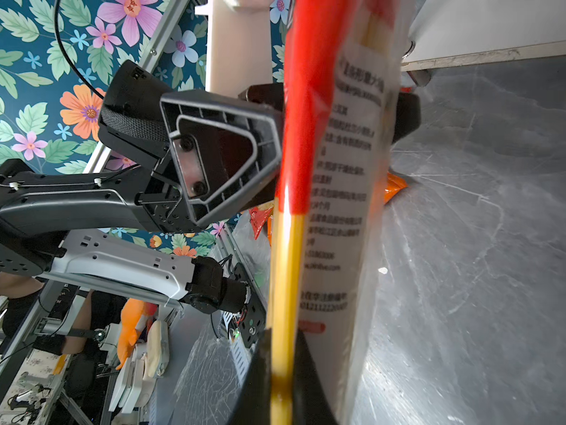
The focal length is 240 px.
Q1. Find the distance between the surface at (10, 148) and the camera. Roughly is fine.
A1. 21 in.

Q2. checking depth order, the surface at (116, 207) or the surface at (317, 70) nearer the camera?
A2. The surface at (317, 70).

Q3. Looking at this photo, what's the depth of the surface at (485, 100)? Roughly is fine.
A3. 12 in.

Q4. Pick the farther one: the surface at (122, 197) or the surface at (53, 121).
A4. The surface at (53, 121).

